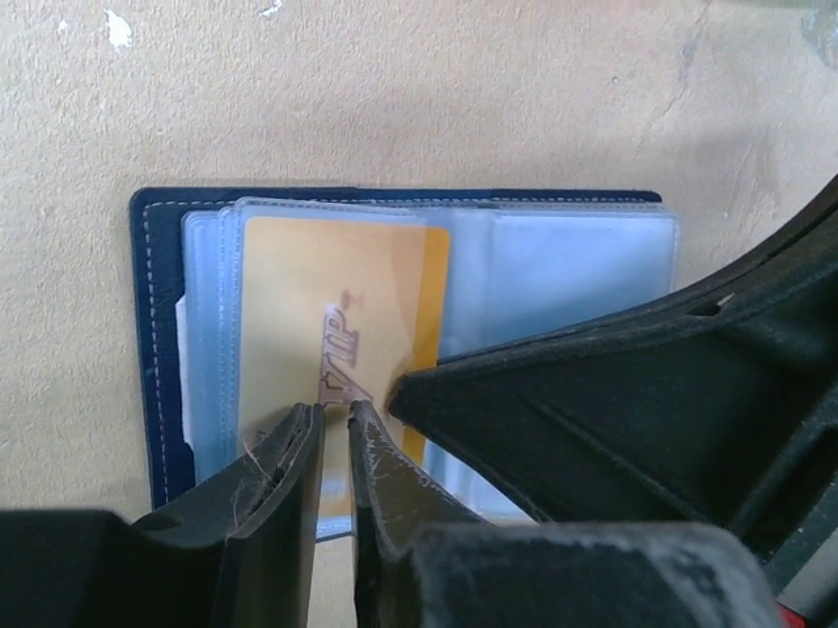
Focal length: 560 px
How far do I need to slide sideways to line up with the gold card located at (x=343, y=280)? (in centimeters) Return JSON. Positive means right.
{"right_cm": 0.3}
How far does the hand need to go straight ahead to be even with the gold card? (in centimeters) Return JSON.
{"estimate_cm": 2.5}
